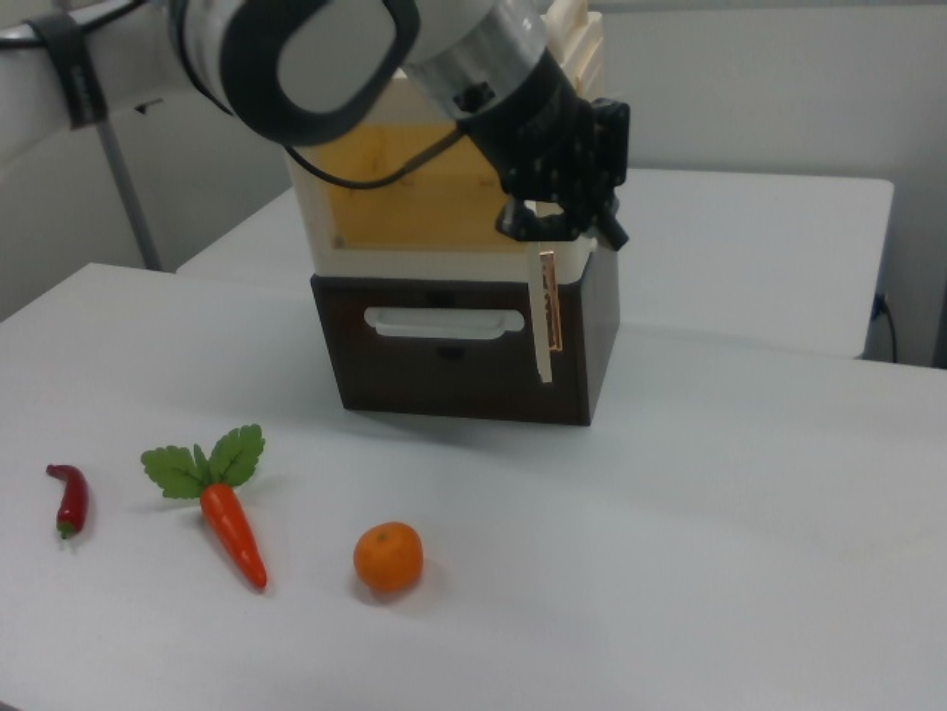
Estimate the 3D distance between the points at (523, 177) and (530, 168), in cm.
0.8
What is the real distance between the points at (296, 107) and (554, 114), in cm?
17.6
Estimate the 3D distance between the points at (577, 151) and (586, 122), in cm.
2.3
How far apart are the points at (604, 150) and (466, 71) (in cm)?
16.0
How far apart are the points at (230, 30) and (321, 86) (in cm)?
5.3
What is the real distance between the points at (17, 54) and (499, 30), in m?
0.27
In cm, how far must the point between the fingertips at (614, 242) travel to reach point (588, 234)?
2.9
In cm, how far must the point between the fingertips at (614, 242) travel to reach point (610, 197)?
4.7
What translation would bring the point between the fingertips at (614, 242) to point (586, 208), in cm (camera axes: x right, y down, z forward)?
-2.8, -1.9, -4.6
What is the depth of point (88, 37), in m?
0.52
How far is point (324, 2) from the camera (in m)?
0.45
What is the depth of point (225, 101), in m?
0.49
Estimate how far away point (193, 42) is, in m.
0.50
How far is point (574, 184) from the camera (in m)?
0.64
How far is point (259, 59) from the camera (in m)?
0.46
